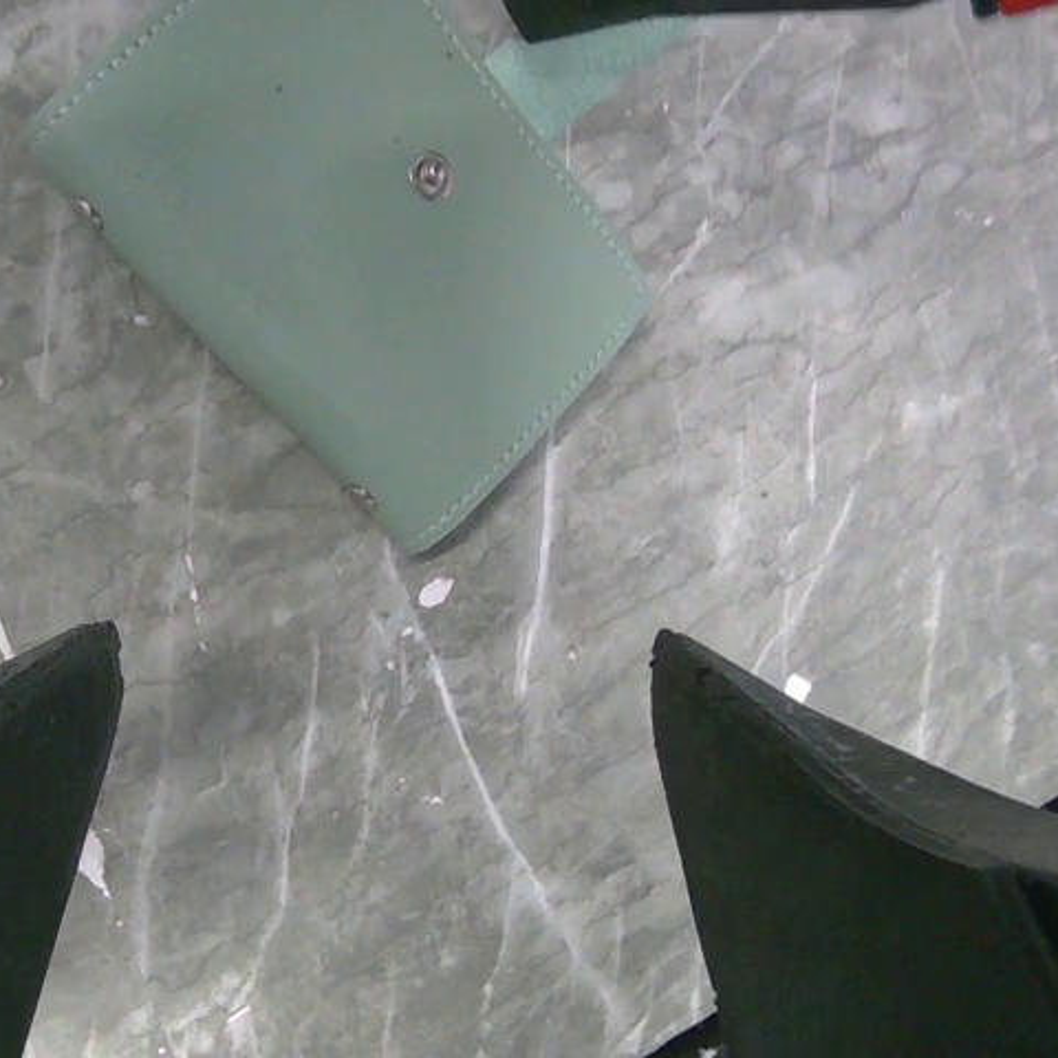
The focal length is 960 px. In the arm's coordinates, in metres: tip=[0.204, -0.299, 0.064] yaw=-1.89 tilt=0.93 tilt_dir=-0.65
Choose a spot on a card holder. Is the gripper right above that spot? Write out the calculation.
Card holder: pixel (329, 192)
Spot straight below the gripper: (292, 611)
Offset right in the image ≈ 0.001 m
Offset up in the image ≈ 0.080 m
Image right, in the arm's axes = (cos(yaw), sin(yaw)) = (cos(-1.89), sin(-1.89)) = (-0.314, -0.949)
Image up, in the arm's axes = (-sin(yaw), cos(yaw)) = (0.949, -0.314)
Move = offset right · image right + offset up · image up = 0.001 · (-0.314, -0.949) + 0.080 · (0.949, -0.314) = (0.076, -0.026) m
Goal = tip + move = (0.204, -0.299) + (0.076, -0.026) = (0.280, -0.325) m
Distance to move = √(0.076² + (-0.026)²) = 0.080 m
Lined up (within 0.02 m)? 0.080 ≥ 0.02, so no
